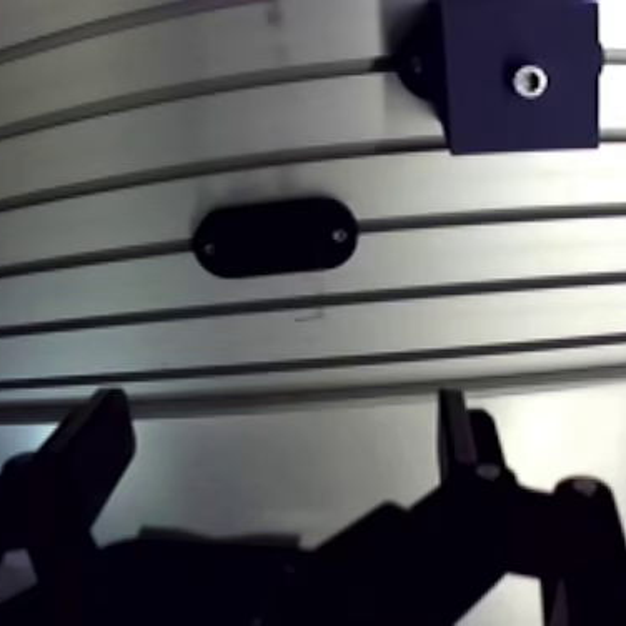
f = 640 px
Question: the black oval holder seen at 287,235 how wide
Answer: around 4.5 cm

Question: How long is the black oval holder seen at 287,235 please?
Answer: around 10.5 cm

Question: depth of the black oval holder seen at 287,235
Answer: around 38.2 cm

